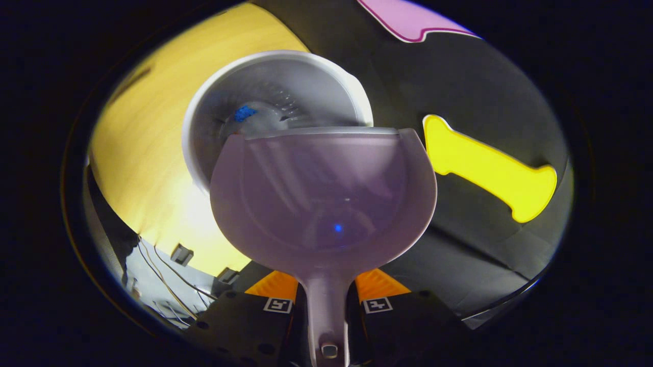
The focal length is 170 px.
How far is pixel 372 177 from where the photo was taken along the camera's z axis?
16.5cm

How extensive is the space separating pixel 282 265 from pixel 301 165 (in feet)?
0.355

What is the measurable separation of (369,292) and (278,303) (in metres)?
0.054

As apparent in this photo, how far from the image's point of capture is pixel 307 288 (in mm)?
87

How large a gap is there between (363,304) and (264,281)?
6.8 centimetres

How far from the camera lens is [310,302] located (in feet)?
0.251

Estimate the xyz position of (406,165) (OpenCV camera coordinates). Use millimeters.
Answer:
(86, -27, 161)

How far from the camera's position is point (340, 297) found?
7.9cm

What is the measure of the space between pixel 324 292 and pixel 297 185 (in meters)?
0.116

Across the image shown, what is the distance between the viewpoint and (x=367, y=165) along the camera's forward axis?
164 millimetres

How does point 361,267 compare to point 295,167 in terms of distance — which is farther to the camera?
point 295,167

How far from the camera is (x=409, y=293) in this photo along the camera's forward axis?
6.6 centimetres

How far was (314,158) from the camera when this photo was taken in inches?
6.36

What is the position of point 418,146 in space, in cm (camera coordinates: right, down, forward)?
(9.5, -4.9, 14.7)

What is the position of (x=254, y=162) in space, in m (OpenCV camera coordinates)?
(-0.077, -0.030, 0.159)

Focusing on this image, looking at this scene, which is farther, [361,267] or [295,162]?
[295,162]

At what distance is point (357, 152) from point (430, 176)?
0.255 ft

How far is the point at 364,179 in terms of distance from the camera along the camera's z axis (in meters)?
0.166

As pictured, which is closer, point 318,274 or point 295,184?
point 318,274

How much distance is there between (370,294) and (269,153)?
0.165 metres

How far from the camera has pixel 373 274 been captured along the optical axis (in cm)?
10.0
